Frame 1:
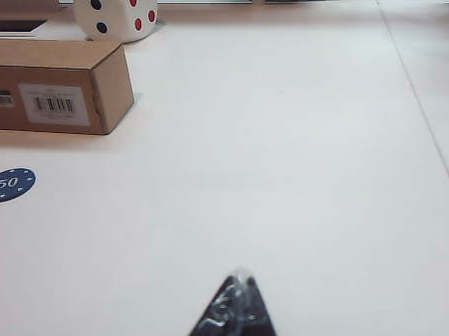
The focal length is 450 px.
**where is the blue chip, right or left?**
left

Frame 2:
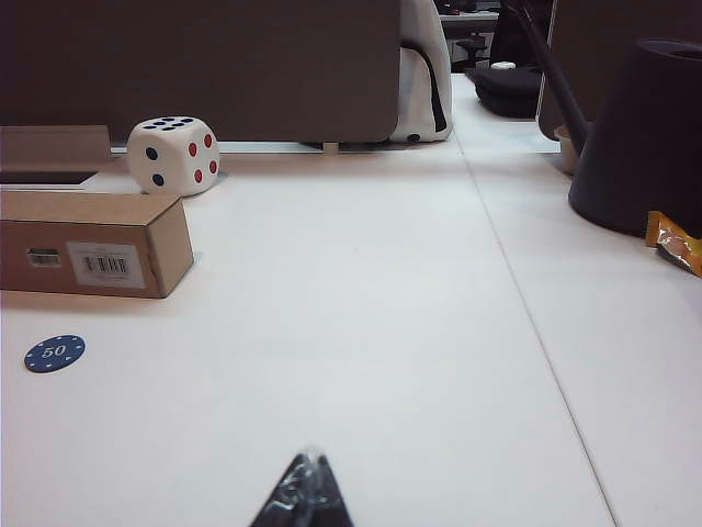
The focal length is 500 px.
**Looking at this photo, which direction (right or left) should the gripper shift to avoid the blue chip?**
right

